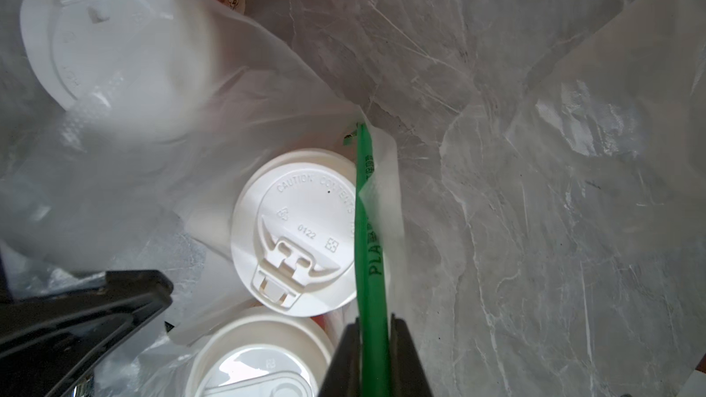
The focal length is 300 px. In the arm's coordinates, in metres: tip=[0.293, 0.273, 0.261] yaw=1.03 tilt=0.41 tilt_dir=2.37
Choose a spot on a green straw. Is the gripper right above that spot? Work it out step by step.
Green straw: at (375, 396)
Going straight down, the gripper lands at: (368, 341)
Error right in the image ≈ -0.001 m
Error up in the image ≈ 0.002 m
Image right, in the arm's axes = (cos(yaw), sin(yaw)) = (cos(1.03), sin(1.03)) = (0.515, 0.857)
Image up, in the arm's axes = (-sin(yaw), cos(yaw)) = (-0.857, 0.515)
Move = error right * image right + error up * image up = -0.001 * (0.515, 0.857) + 0.002 * (-0.857, 0.515) = (-0.002, 0.000) m
Target = tip + move = (0.293, 0.273) + (-0.002, 0.000) = (0.291, 0.273) m
Length of the move = sqrt((-0.002)^2 + 0.000^2) = 0.002 m
Lined up (within 0.02 m)? 0.002 < 0.02, so yes
